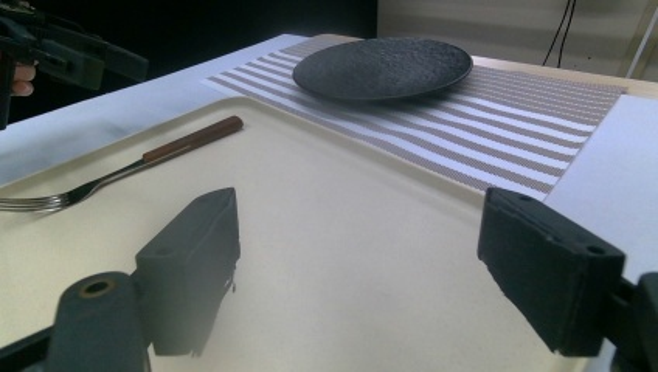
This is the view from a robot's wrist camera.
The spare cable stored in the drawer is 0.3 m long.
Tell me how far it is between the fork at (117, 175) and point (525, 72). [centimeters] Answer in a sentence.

The 3D distance between the fork at (117, 175) and point (525, 72) comes to 48.1 cm.

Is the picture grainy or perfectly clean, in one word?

Grainy

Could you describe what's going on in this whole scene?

A pair of dark gripper jaws is open above a cream tray, with a wooden-handled fork lying on the left side. Behind the tray, a dark round plate sits on a striped placemat. Part of another dark device and some fingers can be seen at the upper left.

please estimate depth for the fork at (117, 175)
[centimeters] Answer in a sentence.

The fork at (117, 175) appears at a camera distance of 29.4 cm.

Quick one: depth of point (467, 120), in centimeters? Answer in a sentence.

The distance between the camera and point (467, 120) comes out to 31.5 cm.

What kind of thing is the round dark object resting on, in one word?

Placemat

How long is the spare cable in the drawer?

0.3 m

